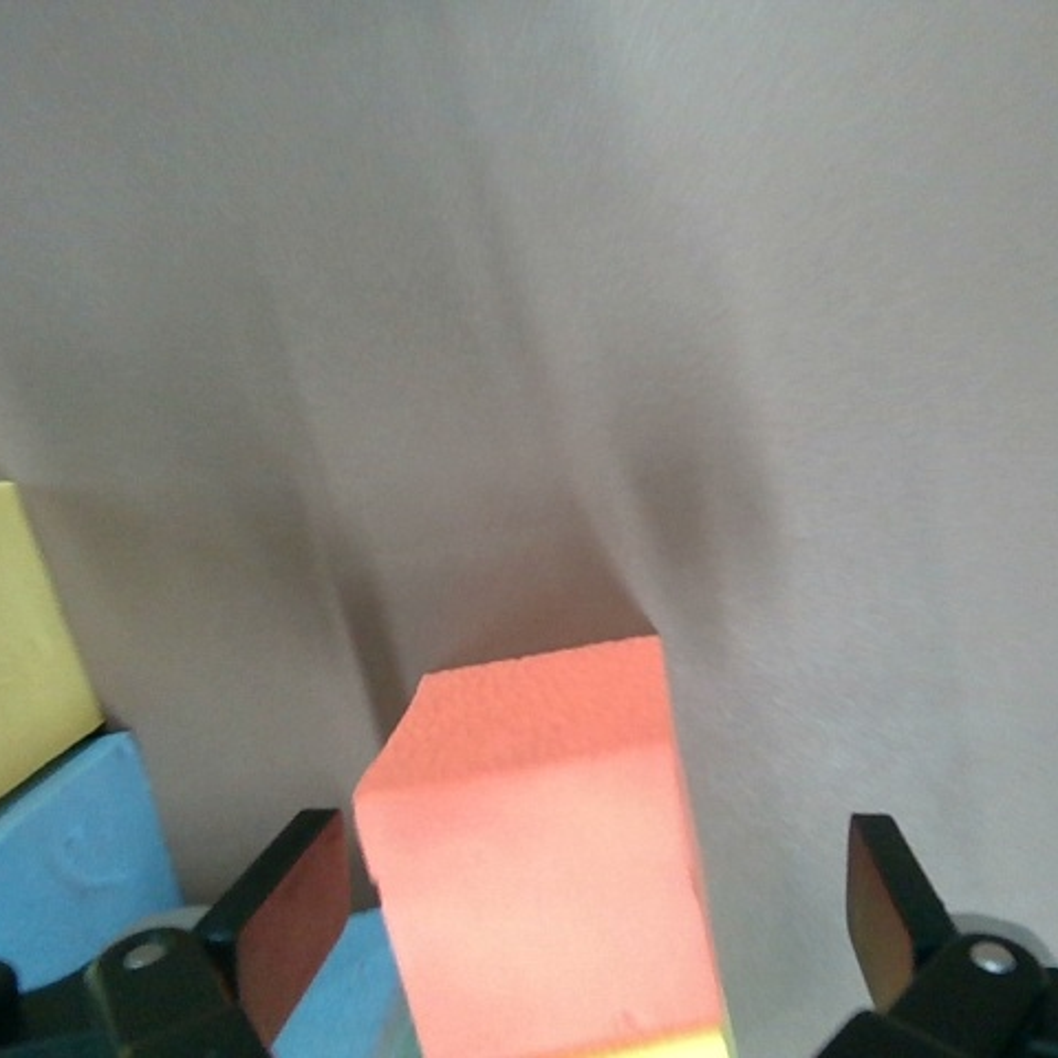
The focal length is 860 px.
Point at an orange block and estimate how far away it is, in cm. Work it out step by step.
Position in the image: (523, 816)
Edge pixels: (379, 887), (690, 832)
Size in the image = √((690 - 379)² + (887 - 832)²) = 316 px
Actual size ≈ 5.2 cm
Depth = focal length × actual size / size in the image = 860 × 5.2 / 316 = 14.2 cm
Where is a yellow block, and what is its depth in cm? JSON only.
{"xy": [18, 704], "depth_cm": 18.5}
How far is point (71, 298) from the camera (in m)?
0.19
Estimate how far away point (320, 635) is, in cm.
20.5
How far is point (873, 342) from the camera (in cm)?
19.5
